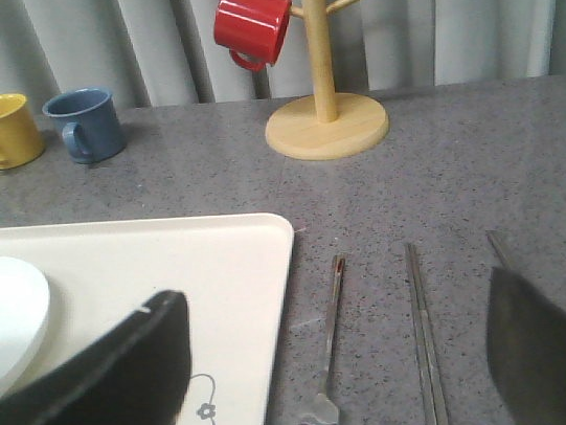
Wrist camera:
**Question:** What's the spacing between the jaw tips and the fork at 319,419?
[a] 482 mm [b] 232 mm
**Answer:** [b] 232 mm

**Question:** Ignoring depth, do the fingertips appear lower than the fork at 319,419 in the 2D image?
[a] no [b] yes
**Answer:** [a] no

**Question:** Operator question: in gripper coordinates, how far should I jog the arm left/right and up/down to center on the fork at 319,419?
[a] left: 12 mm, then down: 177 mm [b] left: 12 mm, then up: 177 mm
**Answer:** [a] left: 12 mm, then down: 177 mm

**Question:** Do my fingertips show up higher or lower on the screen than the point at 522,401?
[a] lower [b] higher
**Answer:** [b] higher

